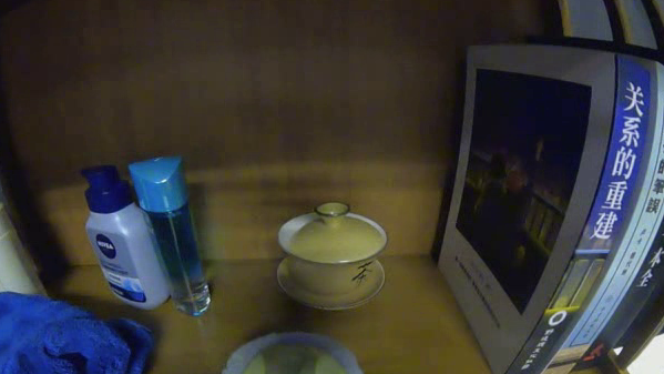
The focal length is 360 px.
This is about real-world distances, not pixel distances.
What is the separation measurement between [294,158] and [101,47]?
0.227 metres

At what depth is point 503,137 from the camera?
0.790ft

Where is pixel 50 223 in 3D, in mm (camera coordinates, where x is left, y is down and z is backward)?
(315, 24, -323)

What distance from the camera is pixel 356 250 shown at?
0.265 m

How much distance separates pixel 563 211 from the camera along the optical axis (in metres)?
0.176

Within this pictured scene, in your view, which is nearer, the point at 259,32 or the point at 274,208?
the point at 259,32

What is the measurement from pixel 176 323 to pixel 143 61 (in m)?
0.272

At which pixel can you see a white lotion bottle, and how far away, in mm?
[123,246], 246 mm

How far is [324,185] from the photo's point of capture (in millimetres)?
346

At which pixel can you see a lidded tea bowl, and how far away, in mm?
[332, 255], 263 mm

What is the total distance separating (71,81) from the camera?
27.4cm

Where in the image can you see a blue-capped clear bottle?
(173,229)

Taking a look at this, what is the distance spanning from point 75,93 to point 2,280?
21.1cm

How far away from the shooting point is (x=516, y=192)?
0.744 ft

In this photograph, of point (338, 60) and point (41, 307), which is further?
point (338, 60)

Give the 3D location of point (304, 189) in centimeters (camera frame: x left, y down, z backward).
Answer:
(2.6, 0.2, -34.6)

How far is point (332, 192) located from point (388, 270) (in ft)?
0.338

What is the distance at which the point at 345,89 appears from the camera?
31.6cm

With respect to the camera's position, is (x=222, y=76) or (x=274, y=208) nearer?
(x=222, y=76)

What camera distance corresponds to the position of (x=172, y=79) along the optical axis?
29.3 centimetres
